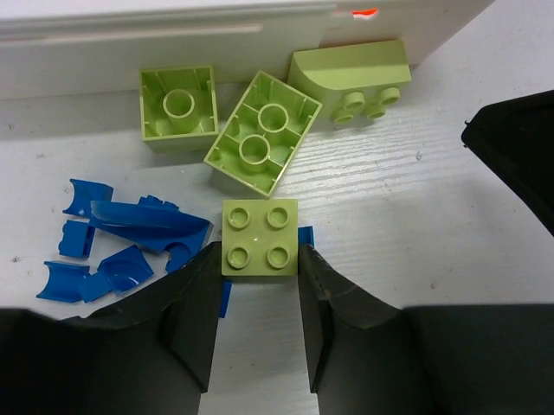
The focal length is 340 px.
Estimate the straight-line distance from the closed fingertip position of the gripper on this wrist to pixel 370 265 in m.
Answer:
0.05

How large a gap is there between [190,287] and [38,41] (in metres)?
0.10

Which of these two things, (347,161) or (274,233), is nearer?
(274,233)

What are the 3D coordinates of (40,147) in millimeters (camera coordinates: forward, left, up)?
(158, 113, 31)

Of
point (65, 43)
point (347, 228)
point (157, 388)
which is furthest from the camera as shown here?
point (347, 228)

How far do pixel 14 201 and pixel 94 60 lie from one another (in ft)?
0.25

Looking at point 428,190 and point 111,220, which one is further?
point 428,190

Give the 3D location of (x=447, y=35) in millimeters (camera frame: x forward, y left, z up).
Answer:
(147, -74, 78)

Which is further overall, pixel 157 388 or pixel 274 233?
pixel 274 233

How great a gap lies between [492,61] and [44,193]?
0.774ft

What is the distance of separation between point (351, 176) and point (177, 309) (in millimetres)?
114

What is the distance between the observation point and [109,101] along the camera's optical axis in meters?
0.16

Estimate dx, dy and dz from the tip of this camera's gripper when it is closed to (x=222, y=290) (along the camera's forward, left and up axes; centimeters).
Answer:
(0.1, 1.9, -1.8)

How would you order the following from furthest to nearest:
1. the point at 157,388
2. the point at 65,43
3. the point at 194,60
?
1. the point at 194,60
2. the point at 65,43
3. the point at 157,388

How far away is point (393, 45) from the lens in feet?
0.47

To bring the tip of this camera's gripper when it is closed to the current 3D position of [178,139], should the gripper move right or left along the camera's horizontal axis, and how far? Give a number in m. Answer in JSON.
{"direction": "left", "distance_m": 0.036}

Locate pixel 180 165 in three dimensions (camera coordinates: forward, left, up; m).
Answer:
(0.162, 0.047, 0.022)

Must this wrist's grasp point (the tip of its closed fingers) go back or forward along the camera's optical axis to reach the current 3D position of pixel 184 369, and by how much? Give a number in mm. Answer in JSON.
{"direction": "back", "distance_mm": 68}

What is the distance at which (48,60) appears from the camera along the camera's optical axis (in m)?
0.13

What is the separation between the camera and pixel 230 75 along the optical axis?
0.16 meters

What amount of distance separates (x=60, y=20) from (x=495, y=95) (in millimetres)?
197

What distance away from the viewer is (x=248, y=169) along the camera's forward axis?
0.14 metres

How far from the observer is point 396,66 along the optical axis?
141 mm

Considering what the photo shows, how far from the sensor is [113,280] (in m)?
0.14

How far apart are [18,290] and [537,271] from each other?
0.809 feet

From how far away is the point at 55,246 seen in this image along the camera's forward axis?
0.15m

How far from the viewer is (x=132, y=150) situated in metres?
0.16
